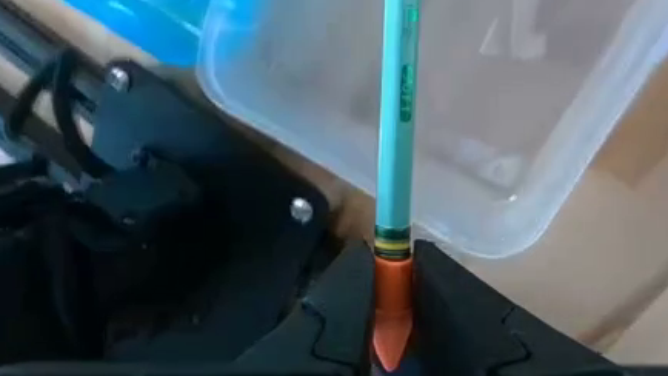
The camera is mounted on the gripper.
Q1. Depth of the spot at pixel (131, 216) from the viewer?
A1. About 17.9 centimeters.

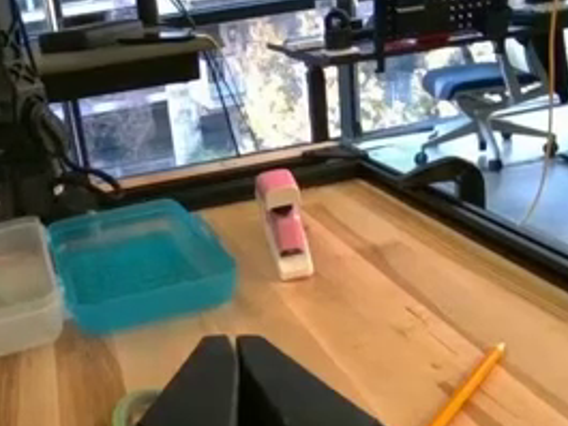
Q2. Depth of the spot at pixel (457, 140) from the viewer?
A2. About 384.5 centimeters.

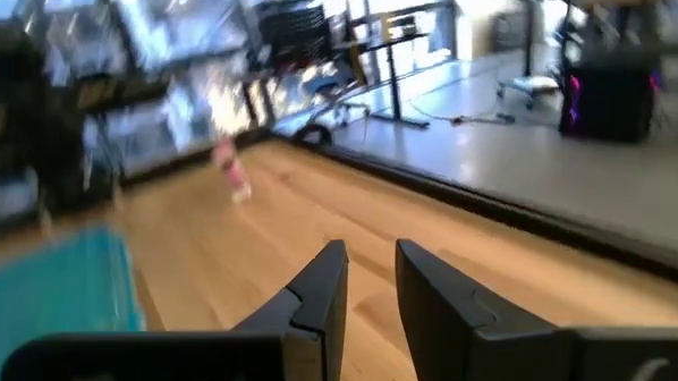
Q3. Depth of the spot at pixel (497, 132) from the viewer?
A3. About 289.6 centimeters.

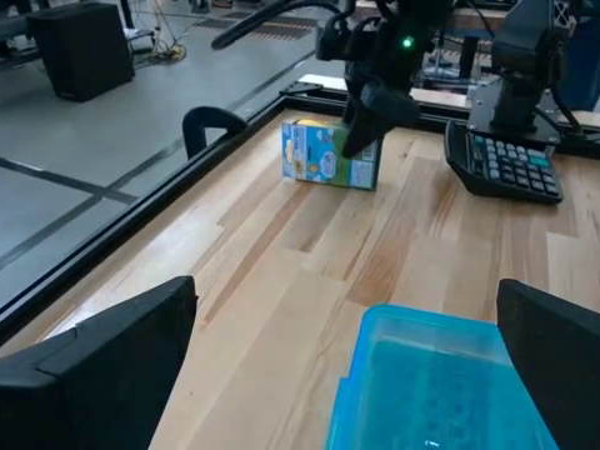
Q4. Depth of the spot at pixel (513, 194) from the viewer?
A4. About 46.7 centimeters.

